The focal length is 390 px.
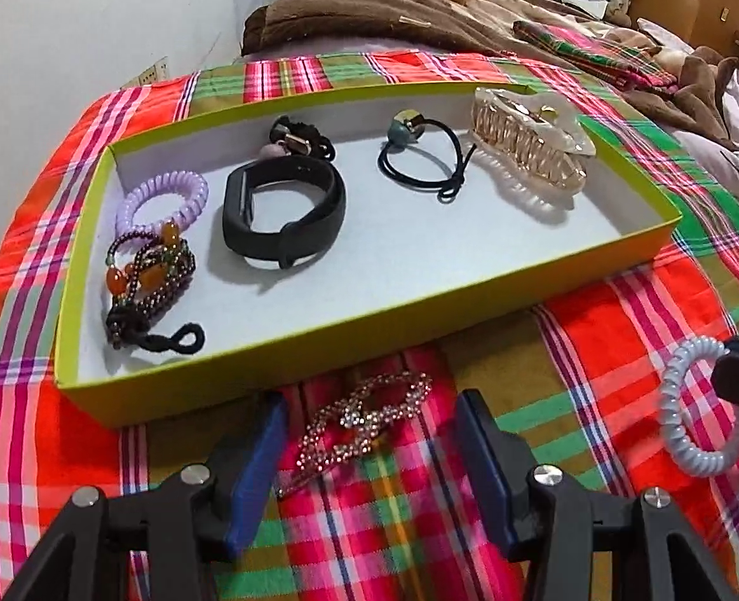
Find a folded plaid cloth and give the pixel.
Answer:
(591, 48)

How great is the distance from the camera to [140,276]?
14.1 cm

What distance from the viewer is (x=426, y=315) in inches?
4.68

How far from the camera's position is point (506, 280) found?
121mm

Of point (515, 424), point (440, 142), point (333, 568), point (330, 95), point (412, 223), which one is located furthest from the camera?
point (440, 142)

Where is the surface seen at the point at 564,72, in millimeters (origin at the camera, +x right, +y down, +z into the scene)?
(234, -273, 367)

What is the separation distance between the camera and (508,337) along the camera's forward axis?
142 millimetres

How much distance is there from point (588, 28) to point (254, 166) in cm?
174.1

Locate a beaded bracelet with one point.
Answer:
(149, 274)

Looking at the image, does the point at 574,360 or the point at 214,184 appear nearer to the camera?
the point at 574,360

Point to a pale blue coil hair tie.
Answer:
(680, 416)

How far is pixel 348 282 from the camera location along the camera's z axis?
153mm

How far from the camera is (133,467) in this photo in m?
0.103

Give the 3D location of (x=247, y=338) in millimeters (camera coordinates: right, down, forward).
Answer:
(-44, 14, 135)

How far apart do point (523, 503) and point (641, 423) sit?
0.297 ft

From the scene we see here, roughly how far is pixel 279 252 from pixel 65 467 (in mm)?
118

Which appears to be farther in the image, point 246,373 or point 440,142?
point 440,142

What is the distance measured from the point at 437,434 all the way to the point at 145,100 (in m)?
0.327

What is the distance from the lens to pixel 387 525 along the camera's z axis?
103mm

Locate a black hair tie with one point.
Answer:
(426, 159)

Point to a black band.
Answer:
(283, 214)

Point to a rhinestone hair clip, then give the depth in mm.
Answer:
(362, 427), 111 mm

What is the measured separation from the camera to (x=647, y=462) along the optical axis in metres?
0.111
